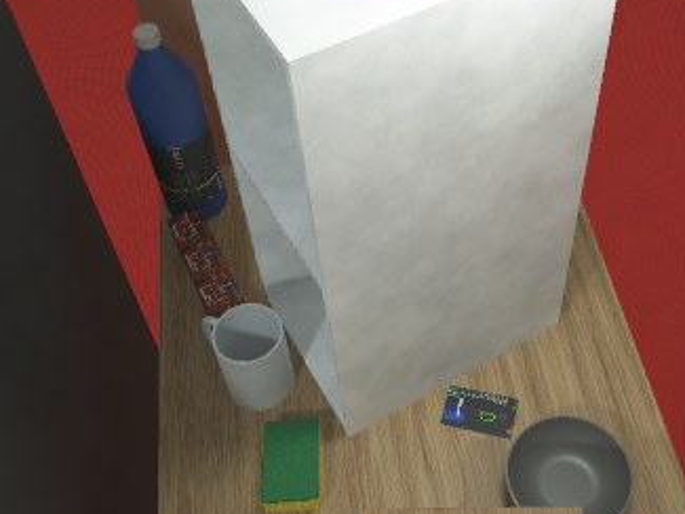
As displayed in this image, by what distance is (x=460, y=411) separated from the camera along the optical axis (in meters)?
1.137

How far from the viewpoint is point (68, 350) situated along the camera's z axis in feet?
4.042

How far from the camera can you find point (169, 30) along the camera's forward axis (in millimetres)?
1498

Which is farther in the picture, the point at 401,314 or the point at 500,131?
the point at 401,314

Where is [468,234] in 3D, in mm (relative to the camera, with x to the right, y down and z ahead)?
(128, -22, 943)

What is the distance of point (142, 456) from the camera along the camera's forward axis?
1560mm

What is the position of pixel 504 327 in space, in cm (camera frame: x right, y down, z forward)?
(19.7, 8.6, 113.3)

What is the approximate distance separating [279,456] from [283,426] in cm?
3.7

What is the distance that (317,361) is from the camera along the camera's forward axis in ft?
3.896

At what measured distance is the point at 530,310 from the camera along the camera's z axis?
1.135 m

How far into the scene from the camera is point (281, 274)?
4.021ft

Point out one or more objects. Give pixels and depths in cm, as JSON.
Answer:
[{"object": "box", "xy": [205, 264], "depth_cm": 125.7}, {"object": "sponge", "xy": [291, 466], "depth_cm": 108.1}, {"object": "bowl", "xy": [570, 468], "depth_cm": 107.8}, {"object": "mug", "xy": [251, 342], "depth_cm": 118.6}]

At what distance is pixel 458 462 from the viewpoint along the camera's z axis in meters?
1.100

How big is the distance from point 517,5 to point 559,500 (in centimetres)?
58.5

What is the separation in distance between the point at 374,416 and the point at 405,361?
0.318ft

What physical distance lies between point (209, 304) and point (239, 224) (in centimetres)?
16.6
